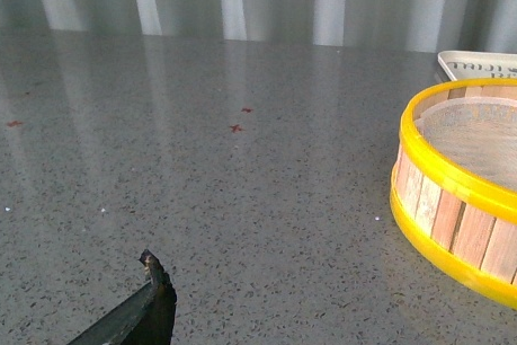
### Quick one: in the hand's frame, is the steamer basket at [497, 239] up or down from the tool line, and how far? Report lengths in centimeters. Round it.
You'd move 7cm down.

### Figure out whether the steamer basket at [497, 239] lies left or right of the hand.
Right for the steamer basket at [497, 239].

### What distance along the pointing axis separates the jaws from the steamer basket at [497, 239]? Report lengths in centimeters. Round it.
That'd be 12cm.

